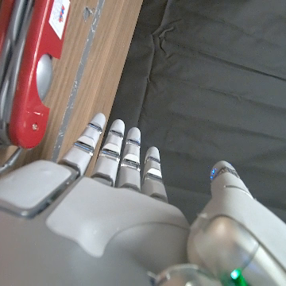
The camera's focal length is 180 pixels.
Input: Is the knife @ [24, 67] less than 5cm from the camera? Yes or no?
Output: no
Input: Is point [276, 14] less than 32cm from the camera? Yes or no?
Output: no
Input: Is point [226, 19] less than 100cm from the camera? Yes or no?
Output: yes
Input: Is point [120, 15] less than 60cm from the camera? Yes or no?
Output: yes
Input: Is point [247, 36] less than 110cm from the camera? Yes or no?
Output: yes
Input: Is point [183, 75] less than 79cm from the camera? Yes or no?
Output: yes
